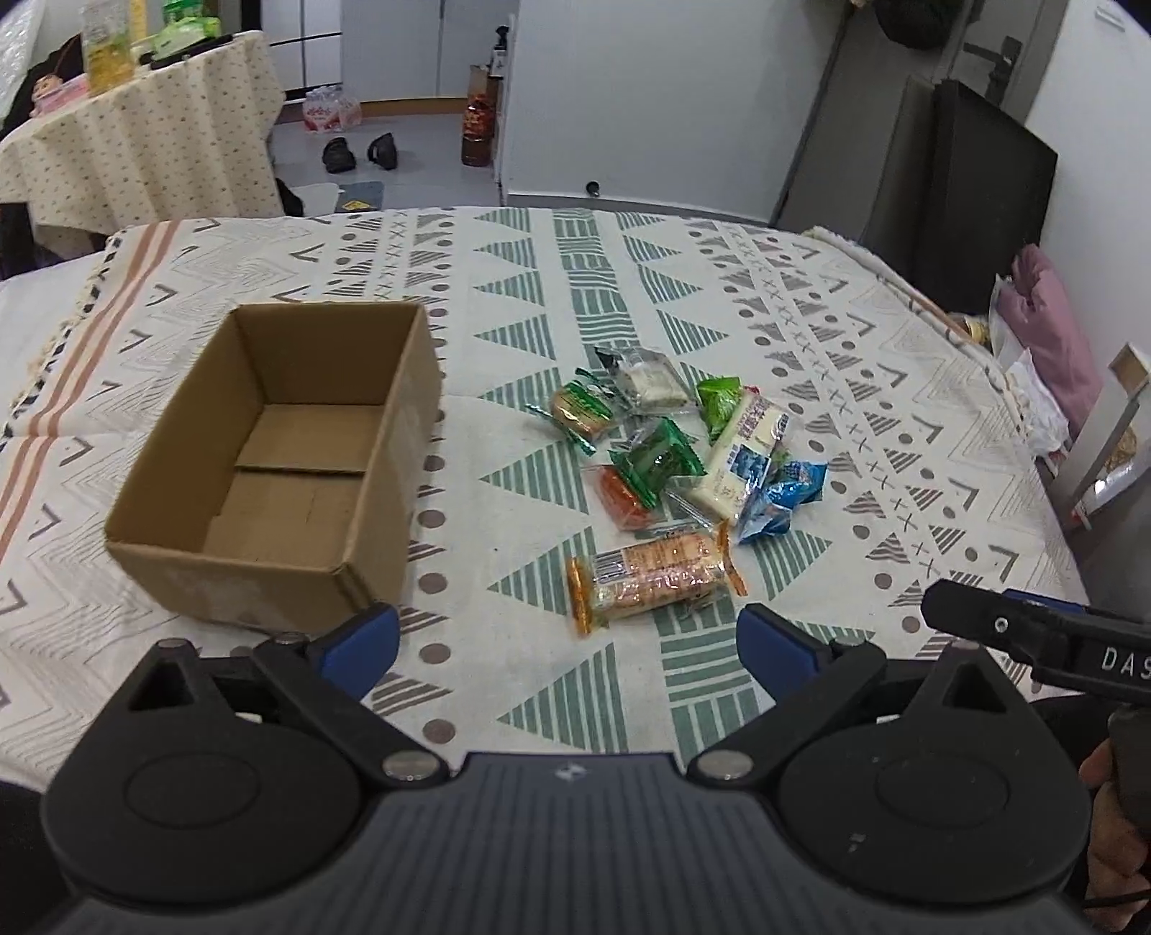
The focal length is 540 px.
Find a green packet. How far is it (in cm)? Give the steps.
Pixel: (661, 452)
Endpoints: (626, 483), (689, 440)
Span in pixels = √((689 - 626)² + (483 - 440)²) = 76 px
Actual span ≈ 5.3 cm
Distance = focal length · actual span / span in pixels = 540 · 5.3 / 76 = 37.7 cm
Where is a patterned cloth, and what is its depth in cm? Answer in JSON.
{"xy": [933, 491], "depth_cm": 41.8}
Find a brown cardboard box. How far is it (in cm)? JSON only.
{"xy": [261, 508], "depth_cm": 32.8}
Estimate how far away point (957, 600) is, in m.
0.145
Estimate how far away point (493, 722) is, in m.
0.274
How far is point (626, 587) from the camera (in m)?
0.302
